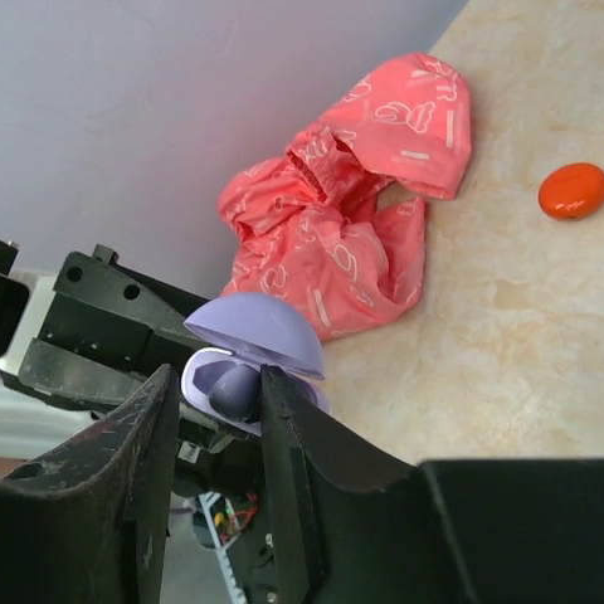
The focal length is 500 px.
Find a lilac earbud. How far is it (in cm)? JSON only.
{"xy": [235, 393], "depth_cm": 14.3}
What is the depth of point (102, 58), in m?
0.572
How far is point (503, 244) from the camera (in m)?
0.443
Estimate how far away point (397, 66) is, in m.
0.543
